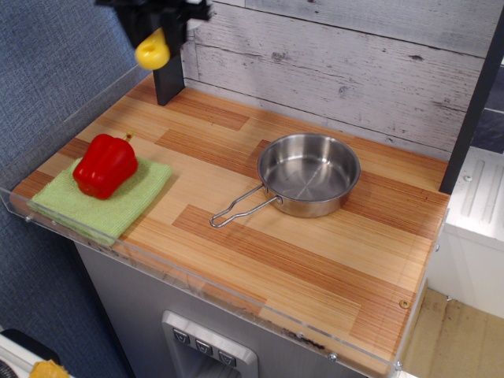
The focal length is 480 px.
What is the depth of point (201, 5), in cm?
37.8
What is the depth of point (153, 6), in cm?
38.9
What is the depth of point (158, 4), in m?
0.386
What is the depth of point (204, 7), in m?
0.380
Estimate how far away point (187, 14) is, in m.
0.387
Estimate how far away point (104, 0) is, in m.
0.398
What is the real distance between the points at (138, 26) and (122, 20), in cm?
1.9
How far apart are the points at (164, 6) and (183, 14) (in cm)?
1.6
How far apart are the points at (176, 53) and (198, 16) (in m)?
0.041
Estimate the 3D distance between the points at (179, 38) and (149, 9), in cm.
3.2
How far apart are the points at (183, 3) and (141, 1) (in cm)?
3.5
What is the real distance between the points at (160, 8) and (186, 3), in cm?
2.2
